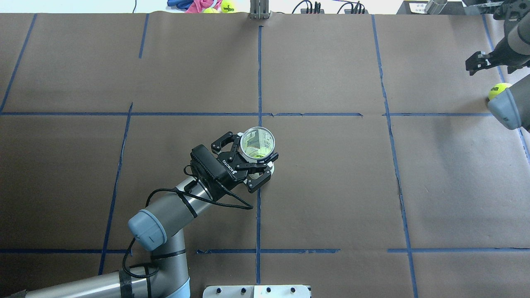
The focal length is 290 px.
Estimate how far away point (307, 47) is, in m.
0.989
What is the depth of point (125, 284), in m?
0.567
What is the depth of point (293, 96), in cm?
92.3
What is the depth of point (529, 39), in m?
0.589
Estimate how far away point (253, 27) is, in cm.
101.9
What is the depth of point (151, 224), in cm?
52.8
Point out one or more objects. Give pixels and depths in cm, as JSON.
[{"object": "steel cup", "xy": [433, 7], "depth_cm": 107.7}]
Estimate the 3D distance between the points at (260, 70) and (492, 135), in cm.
74.3
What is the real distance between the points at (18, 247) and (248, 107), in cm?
71.7
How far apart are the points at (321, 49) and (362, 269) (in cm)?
69.7
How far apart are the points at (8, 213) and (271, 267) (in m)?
0.717
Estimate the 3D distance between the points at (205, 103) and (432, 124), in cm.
70.7
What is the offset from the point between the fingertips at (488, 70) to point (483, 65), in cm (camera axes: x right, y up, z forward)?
-5.5, -0.1, -5.4
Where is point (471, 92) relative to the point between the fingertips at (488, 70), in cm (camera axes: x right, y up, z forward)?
4.3, -3.5, 12.8
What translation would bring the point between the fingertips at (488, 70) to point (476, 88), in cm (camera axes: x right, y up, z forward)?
6.5, -2.0, 13.5
